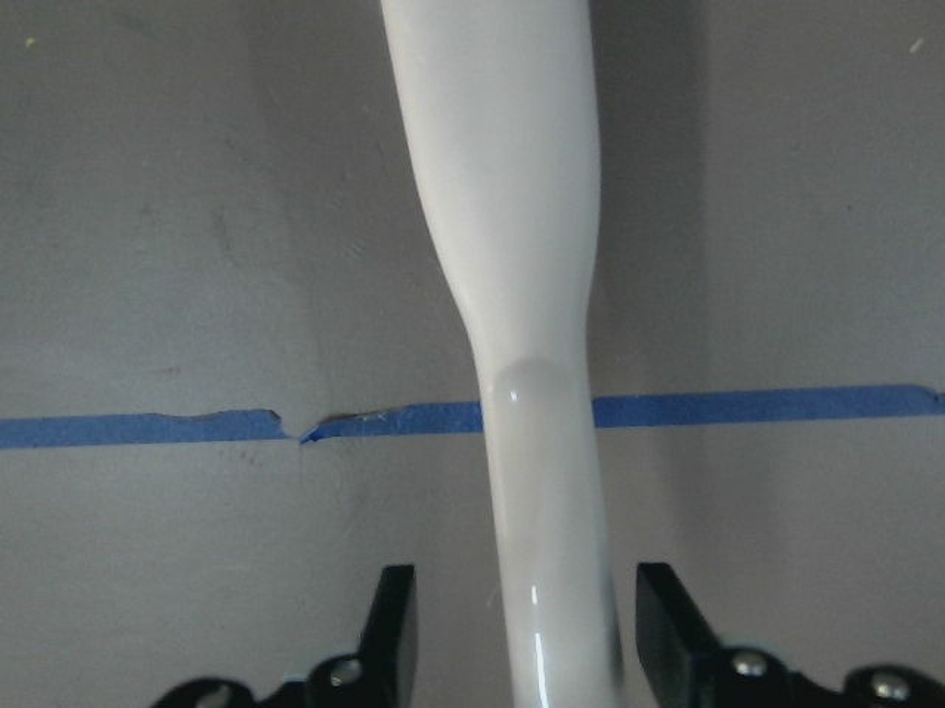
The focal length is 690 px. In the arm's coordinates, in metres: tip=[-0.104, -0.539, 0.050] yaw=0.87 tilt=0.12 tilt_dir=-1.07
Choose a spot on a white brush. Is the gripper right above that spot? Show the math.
White brush: pixel (493, 74)
Spot straight below the gripper: (526, 602)
Error right in the image ≈ -0.005 m
Error up in the image ≈ 0.116 m
Image right, in the arm's axes = (cos(yaw), sin(yaw)) = (cos(0.87), sin(0.87)) = (0.645, 0.764)
Image up, in the arm's axes = (-sin(yaw), cos(yaw)) = (-0.764, 0.645)
Move = error right × image right + error up × image up = -0.005 × (0.645, 0.764) + 0.116 × (-0.764, 0.645) = (-0.092, 0.071) m
Target = tip + move = (-0.104, -0.539) + (-0.092, 0.071) = (-0.196, -0.468) m
Length of the move = √((-0.092)² + 0.071²) = 0.116 m
Lined up (within 0.02 m)? 0.116 ≥ 0.02, so no
